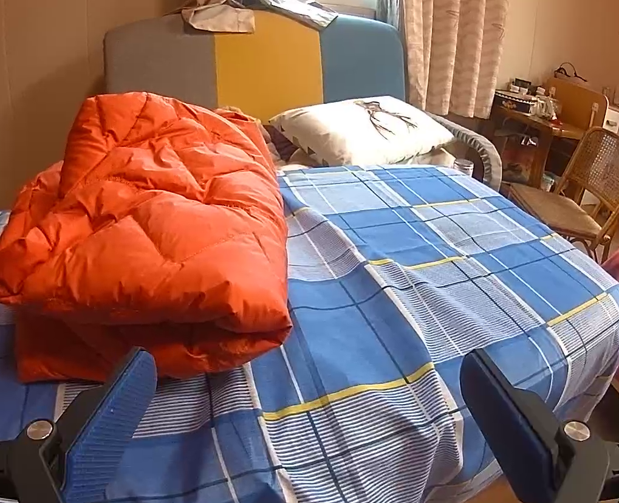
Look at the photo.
Which sits in front relative to the camera, the jacket at pixel column 152, row 231 or the wicker chair at pixel column 589, row 183?
The jacket
What's the distance to the spot at pixel column 330, row 17 from the camera position?
About 121.4 centimeters
Is the camera more than 70 centimeters away from the spot at pixel column 169, row 175? (Y/N)
N
Please report the distance between the lens and the spot at pixel column 415, row 140.
About 107.0 centimeters
From the camera's point of view, is the spot at pixel column 122, row 11 more than 200 centimeters away? (Y/N)
N
What's the distance to the spot at pixel column 556, row 17 from the camera position?
About 165.8 centimeters
